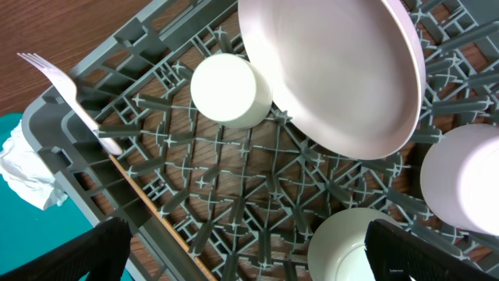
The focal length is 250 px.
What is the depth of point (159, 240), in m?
0.314
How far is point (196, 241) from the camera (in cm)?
29.7
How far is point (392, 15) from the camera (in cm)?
13.9
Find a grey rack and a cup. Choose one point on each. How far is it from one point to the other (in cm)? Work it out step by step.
Grey rack: at (257, 179), depth: about 34.2 cm
Cup: at (226, 89), depth: about 21.0 cm
Difference across the image: about 10.1 cm
Depth difference = 34.2 - 21.0 = 13.2 cm
Distance = sqrt(difference across the image^2 + depth difference^2) = sqrt(10.1^2 + 13.2^2) = 16.6 cm
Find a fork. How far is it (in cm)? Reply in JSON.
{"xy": [63, 86], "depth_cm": 24.3}
